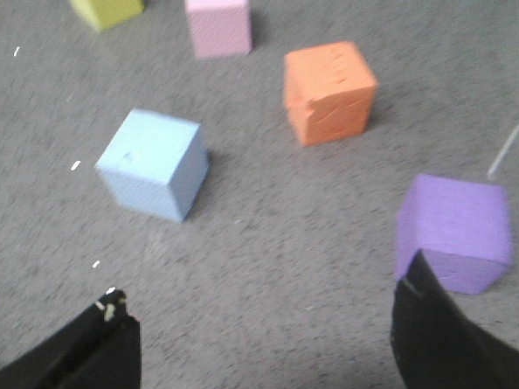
<question>What's the spacing between the jaw tips and the purple cube? Reply in plain English.</question>
<answer>21cm away.</answer>
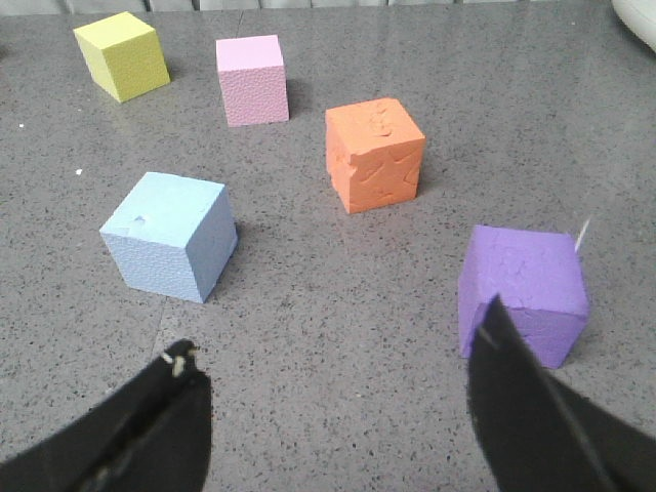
<question>What's the spacing between the jaw tips and the purple cube @ 529,267? Reply in plain English.</question>
<answer>21cm away.</answer>
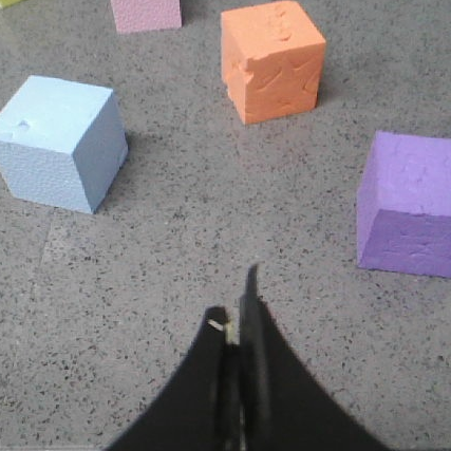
<question>What's the spacing between the jaw tips and the purple cube? Reply in plain English.</question>
<answer>18cm away.</answer>
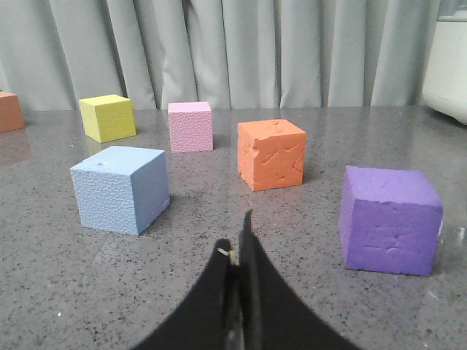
<question>What's the spacing between the jaw tips and the purple cube @ 391,209? Reply in plain English.</question>
<answer>17cm away.</answer>
